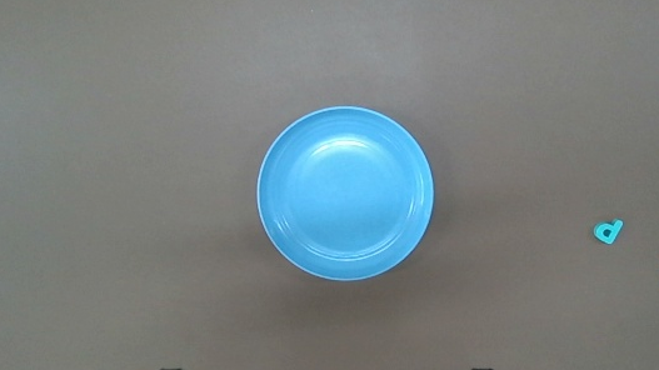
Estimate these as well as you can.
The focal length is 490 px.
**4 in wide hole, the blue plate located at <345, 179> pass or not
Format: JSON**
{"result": false}

